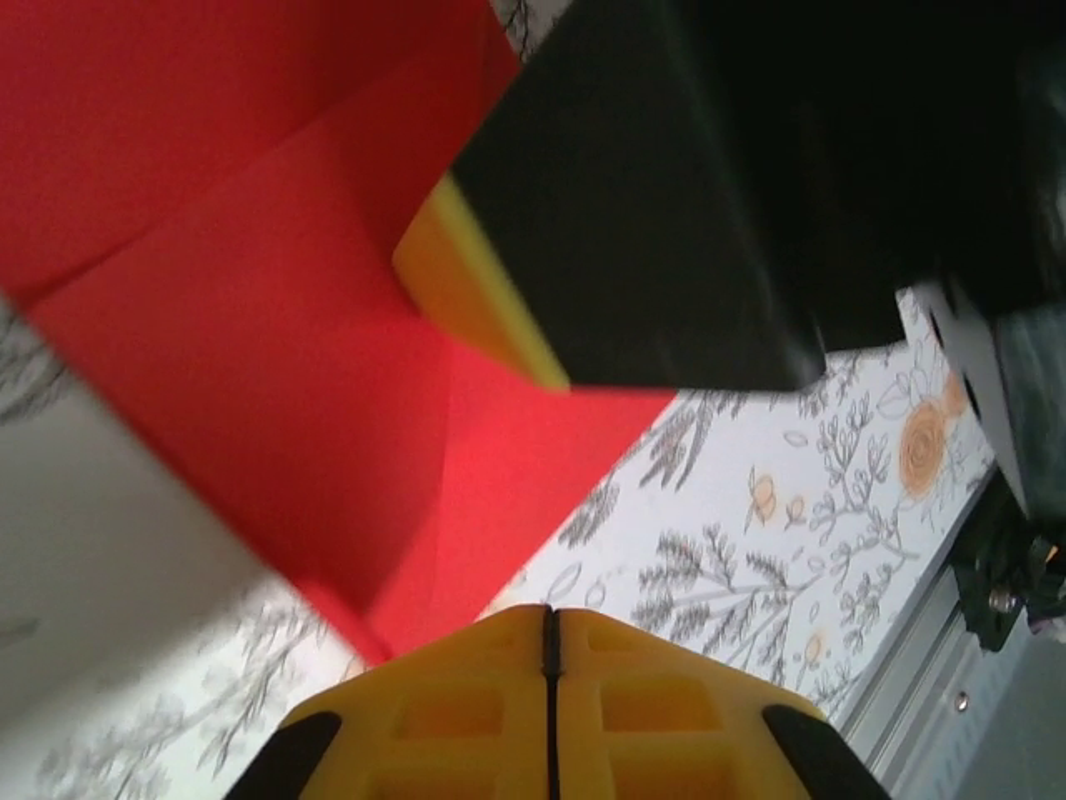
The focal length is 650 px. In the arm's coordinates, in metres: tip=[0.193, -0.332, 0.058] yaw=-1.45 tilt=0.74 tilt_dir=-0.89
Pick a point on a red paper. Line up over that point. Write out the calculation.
Red paper: pixel (217, 175)
Where the gripper would land: (416, 562)
Offset right in the image: about -0.033 m
Offset up in the image: about 0.069 m
Image right, in the arm's axes = (cos(yaw), sin(yaw)) = (cos(-1.45), sin(-1.45)) = (0.121, -0.993)
Image up, in the arm's axes = (-sin(yaw), cos(yaw)) = (0.993, 0.121)
Move = offset right * image right + offset up * image up = -0.033 * (0.121, -0.993) + 0.069 * (0.993, 0.121) = (0.065, 0.041) m
New position = tip + move = (0.193, -0.332) + (0.065, 0.041) = (0.258, -0.291) m
Length of the move = sqrt(0.065^2 + 0.041^2) = 0.077 m
Lined up already (within 0.02 m)? 0.077 >= 0.02, so no
